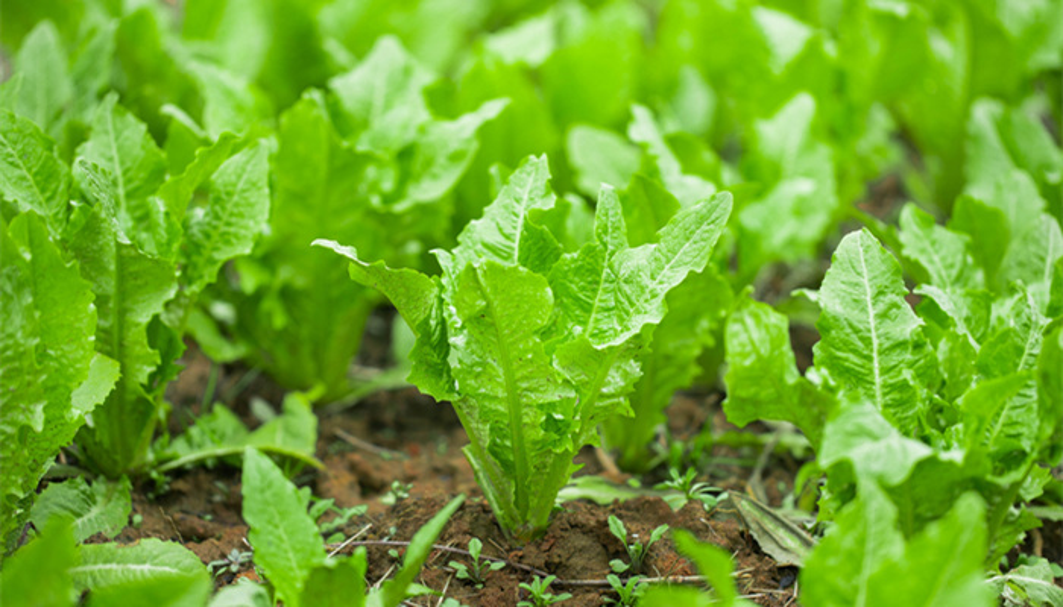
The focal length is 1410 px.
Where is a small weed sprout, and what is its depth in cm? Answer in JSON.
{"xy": [691, 487], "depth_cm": 74.4}
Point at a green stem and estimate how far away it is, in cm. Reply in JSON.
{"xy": [1004, 509], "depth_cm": 63.1}
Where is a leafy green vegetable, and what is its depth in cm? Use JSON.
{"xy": [539, 331], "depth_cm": 65.9}
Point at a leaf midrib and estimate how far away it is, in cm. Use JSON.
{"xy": [872, 328], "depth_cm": 65.6}
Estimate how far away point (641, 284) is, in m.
0.65
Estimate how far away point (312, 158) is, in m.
0.79
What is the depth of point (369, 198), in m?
0.81
